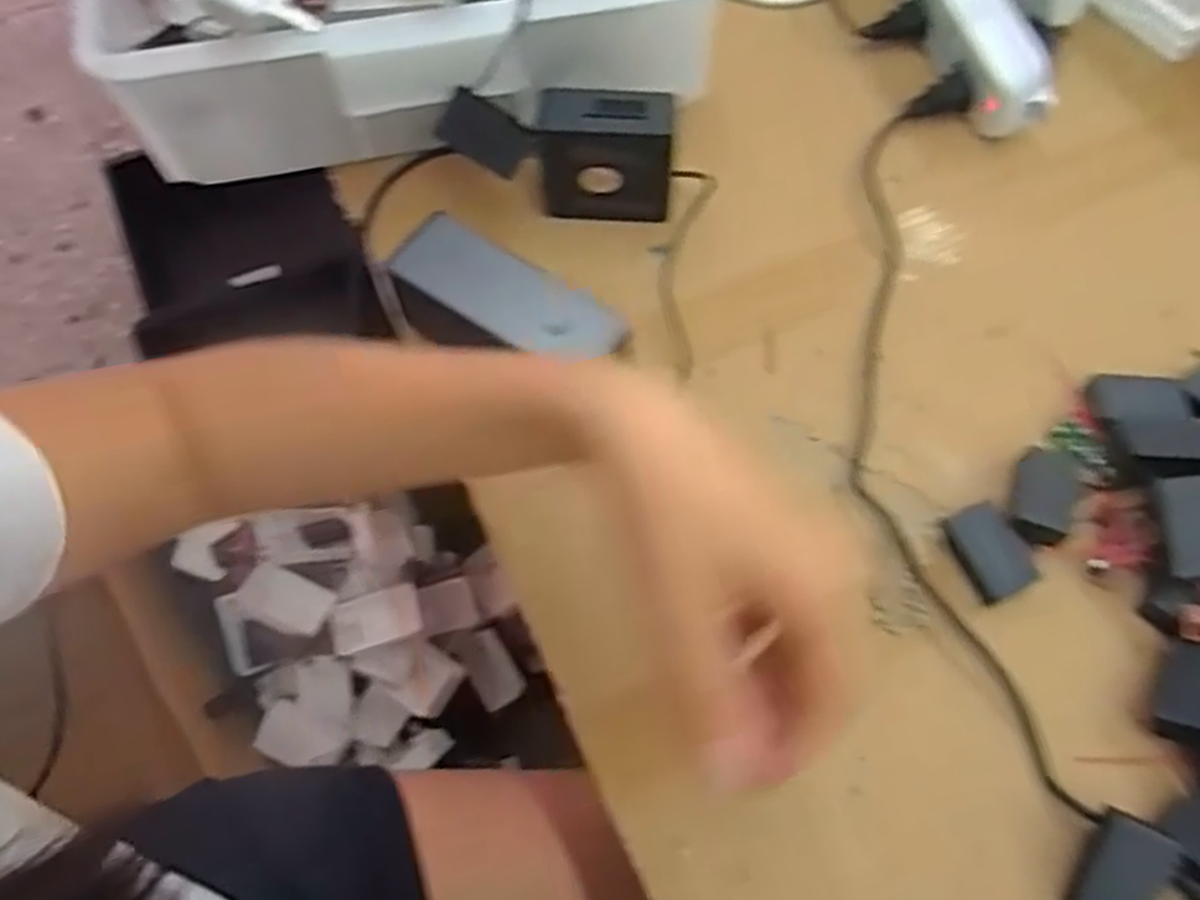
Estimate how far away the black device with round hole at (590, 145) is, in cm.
50.7
